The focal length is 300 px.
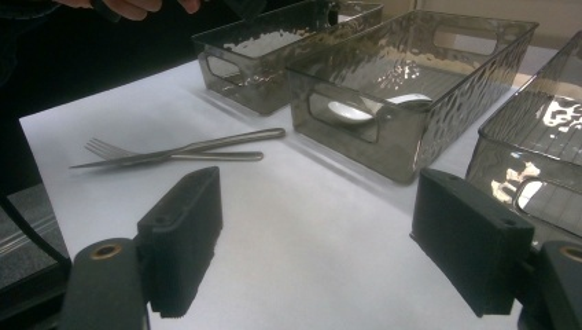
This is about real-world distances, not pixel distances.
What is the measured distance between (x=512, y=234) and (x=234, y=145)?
0.30m

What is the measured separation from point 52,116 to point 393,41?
0.50 metres

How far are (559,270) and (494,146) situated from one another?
148 millimetres

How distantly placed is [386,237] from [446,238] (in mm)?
146

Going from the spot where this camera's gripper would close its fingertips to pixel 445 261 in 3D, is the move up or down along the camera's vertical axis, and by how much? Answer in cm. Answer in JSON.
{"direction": "down", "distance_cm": 2.0}

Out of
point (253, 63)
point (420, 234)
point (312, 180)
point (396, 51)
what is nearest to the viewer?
point (420, 234)

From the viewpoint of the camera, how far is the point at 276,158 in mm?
312

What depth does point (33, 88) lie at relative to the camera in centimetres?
88.8

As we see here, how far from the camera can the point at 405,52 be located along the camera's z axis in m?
0.45

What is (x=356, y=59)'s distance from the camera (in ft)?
1.24

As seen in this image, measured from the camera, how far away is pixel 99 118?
415 mm

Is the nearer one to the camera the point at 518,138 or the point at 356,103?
the point at 356,103

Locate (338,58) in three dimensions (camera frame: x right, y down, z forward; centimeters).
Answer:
(5.8, -12.8, 35.3)

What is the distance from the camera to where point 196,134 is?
36.5cm

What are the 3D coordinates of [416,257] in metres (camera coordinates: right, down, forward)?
(0.090, 0.065, 0.211)

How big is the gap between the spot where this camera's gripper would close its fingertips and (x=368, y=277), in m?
0.12

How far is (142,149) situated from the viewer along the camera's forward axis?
1.151ft

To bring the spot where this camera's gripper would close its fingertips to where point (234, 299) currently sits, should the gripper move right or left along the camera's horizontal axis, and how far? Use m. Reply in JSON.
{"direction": "left", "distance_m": 0.047}

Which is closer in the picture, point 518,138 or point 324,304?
point 324,304

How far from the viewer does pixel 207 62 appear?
41.5 cm

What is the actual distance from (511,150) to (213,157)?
0.26 metres

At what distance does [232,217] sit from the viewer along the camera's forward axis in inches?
10.08

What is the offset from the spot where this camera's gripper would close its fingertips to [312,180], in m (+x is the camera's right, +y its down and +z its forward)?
(0.012, 0.006, 0.171)

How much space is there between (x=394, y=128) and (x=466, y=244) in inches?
6.69

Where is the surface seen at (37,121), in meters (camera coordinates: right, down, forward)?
(-0.360, -0.064, 0.423)

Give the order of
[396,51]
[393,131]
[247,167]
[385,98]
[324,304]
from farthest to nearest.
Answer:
[396,51], [385,98], [247,167], [393,131], [324,304]

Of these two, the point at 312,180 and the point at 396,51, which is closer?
the point at 312,180
